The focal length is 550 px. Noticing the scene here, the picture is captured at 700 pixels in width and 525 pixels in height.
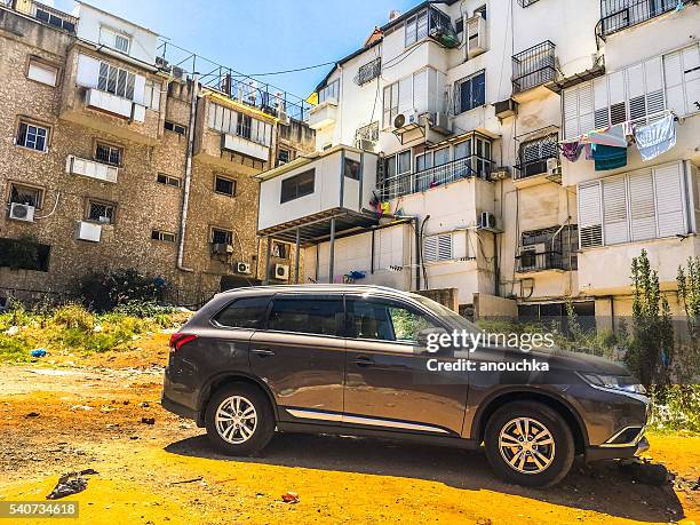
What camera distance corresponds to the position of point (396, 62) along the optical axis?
2267 cm

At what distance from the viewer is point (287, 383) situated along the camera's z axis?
5.55 meters

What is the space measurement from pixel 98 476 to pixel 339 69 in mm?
24990

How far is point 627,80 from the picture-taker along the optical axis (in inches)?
587

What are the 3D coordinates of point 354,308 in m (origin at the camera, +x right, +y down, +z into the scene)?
(0.04, 0.48, 5.70)

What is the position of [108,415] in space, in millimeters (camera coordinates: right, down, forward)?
(-3235, 2049, 7305)

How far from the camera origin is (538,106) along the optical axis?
1806cm

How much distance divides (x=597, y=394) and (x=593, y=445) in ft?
1.45

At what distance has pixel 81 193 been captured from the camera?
79.7 ft

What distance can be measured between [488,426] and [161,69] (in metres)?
27.1

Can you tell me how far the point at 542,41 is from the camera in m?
18.3

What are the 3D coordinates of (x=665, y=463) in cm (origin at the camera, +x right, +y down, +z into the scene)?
(334, 213, 579)

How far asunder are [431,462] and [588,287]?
10978mm

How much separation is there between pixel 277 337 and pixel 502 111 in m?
15.3

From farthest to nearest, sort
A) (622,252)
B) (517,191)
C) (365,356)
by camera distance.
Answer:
(517,191)
(622,252)
(365,356)

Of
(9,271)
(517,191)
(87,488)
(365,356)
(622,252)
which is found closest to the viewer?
(87,488)

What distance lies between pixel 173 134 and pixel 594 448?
2648 centimetres

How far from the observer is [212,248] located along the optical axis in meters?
27.8

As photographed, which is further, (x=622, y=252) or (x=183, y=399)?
(x=622, y=252)

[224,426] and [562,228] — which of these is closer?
[224,426]

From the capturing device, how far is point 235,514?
4.01 meters

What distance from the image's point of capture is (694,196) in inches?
539

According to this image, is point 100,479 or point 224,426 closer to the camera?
point 100,479
